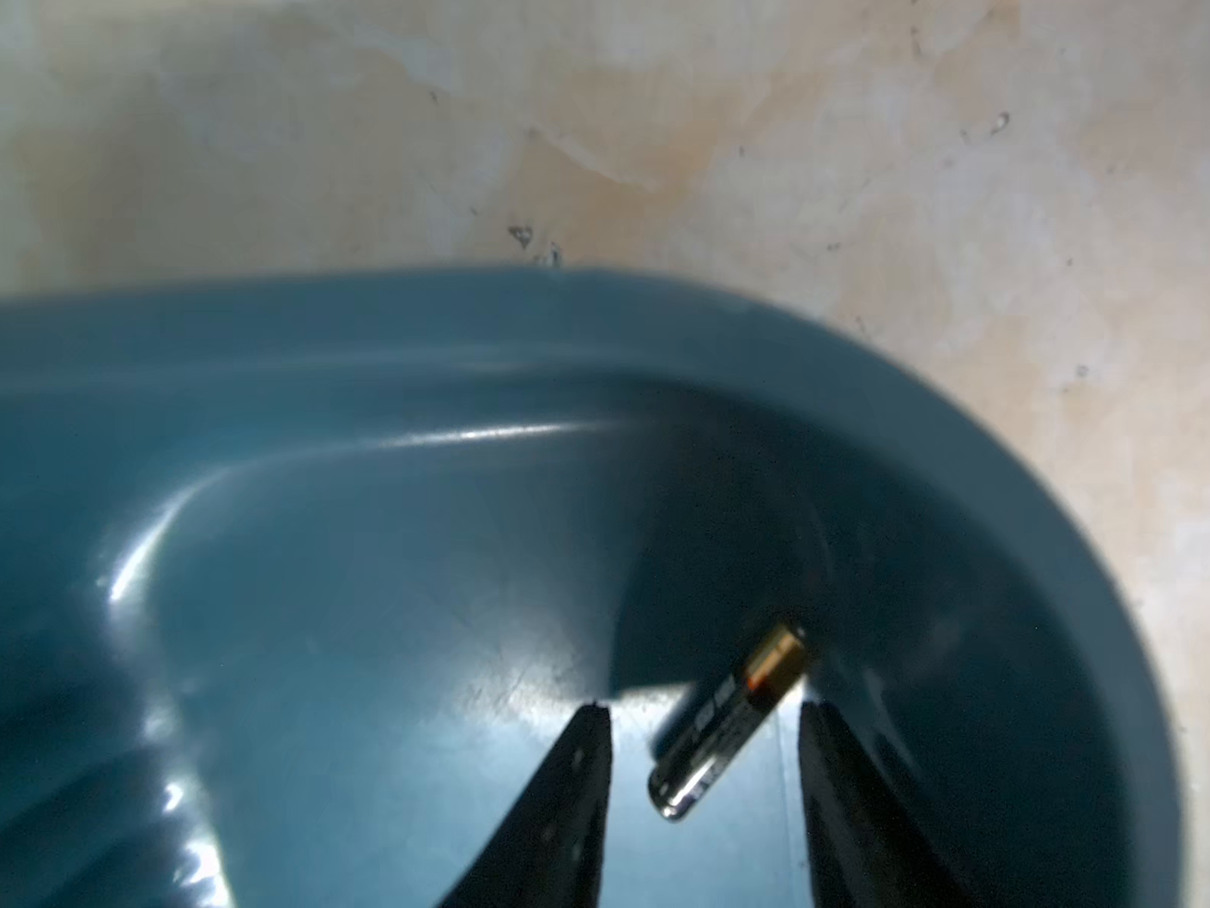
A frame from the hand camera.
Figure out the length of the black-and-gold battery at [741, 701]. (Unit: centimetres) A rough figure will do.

5 cm

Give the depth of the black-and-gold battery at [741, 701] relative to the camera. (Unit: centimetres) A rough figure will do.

10 cm

